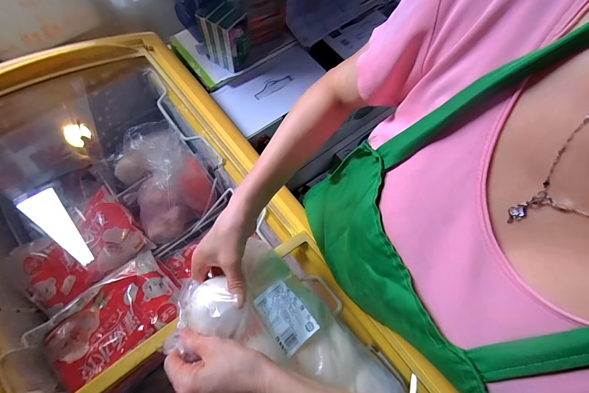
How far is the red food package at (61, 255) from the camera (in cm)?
62.6
